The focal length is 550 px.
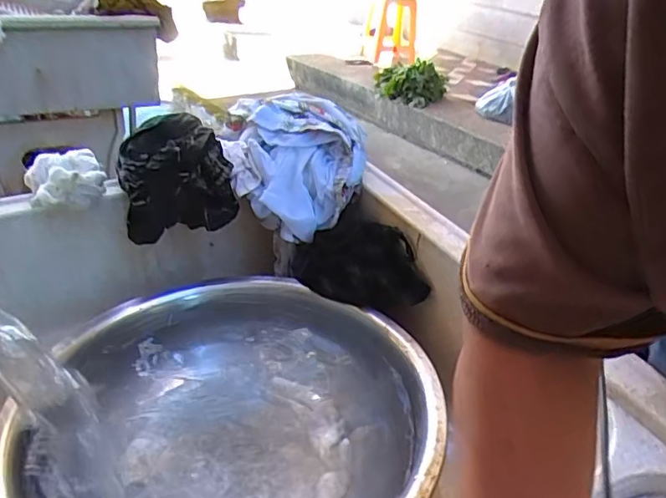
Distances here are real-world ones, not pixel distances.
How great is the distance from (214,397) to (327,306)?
178 millimetres

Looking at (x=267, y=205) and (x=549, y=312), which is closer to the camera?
(x=549, y=312)

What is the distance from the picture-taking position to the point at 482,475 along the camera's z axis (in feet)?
0.943

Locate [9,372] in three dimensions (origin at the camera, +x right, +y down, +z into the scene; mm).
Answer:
(-215, 82, 365)

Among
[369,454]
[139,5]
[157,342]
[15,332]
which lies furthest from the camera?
[139,5]

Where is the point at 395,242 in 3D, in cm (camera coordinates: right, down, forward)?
(7.4, -0.7, 65.1)

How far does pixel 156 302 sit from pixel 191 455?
22.5 cm

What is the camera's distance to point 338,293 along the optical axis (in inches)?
26.29

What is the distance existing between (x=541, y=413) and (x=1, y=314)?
329 mm

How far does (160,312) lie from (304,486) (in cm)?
28.6

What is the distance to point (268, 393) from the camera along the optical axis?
1.892 ft

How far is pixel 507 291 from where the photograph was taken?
0.835 ft

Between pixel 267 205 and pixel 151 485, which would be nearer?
pixel 151 485

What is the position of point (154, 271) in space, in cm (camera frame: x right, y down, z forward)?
(-25.0, 3.2, 76.6)

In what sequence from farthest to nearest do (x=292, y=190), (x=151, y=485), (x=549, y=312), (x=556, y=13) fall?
(x=292, y=190) > (x=151, y=485) > (x=549, y=312) > (x=556, y=13)

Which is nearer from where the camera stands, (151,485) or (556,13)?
(556,13)

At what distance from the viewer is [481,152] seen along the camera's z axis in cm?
284.9

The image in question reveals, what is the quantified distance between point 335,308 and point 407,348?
113 millimetres

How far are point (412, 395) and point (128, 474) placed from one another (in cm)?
27.5

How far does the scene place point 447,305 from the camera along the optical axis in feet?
2.011

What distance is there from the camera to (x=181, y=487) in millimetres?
477

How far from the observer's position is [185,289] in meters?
0.687

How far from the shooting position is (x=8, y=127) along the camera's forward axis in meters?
1.541
